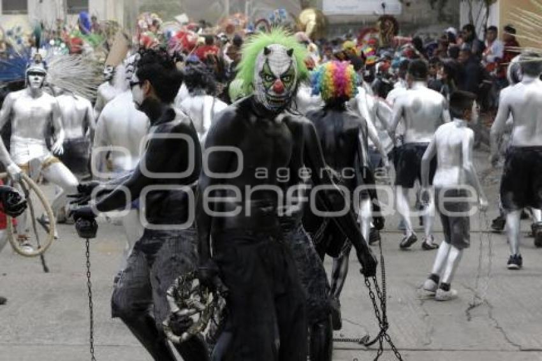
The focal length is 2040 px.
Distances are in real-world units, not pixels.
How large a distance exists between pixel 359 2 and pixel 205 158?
42170mm

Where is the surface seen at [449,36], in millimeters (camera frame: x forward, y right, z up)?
(43247, 3784, 3042)

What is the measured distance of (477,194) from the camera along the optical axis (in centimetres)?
1624

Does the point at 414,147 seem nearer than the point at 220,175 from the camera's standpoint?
No

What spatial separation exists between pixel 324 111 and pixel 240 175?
5137 millimetres

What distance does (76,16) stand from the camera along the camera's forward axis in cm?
6319

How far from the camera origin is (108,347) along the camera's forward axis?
1388 cm

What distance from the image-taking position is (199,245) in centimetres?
959

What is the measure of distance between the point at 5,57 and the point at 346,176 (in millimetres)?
8844

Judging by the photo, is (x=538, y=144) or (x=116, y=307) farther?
(x=538, y=144)

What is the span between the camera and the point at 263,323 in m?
9.40

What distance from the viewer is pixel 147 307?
10994mm

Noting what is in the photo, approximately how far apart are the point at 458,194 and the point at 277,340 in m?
7.09

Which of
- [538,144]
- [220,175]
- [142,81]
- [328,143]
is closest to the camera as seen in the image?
[220,175]

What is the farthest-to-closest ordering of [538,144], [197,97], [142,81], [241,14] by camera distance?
[241,14] > [197,97] > [538,144] > [142,81]

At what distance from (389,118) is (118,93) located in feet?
15.6

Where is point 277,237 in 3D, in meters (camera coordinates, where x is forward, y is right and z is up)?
(9.76, 0.03, -0.27)

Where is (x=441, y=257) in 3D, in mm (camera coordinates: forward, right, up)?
(16455, 1373, -618)

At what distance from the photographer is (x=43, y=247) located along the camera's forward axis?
17.0 meters

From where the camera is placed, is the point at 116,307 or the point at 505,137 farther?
the point at 505,137

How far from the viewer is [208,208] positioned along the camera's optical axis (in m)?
9.61

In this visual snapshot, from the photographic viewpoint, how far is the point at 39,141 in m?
20.7

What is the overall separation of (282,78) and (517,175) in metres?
9.07
